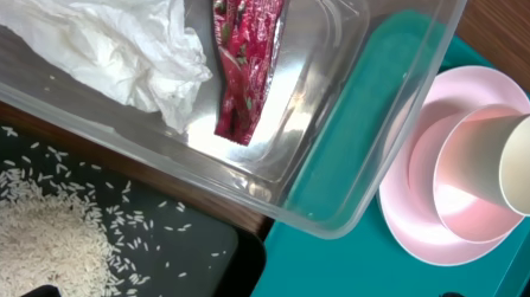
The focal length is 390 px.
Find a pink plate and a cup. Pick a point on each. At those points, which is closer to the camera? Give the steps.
Pink plate: at (468, 88), depth: about 34.9 cm
Cup: at (508, 160), depth: about 28.8 cm
Compare the depths: 28.8 < 34.9
Closer to the camera: cup
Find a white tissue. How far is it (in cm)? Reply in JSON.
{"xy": [91, 8], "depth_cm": 23.3}
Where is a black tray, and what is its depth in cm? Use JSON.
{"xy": [205, 296], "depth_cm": 32.3}
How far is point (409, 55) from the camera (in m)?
0.251
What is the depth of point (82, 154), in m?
0.277
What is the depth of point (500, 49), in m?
0.372
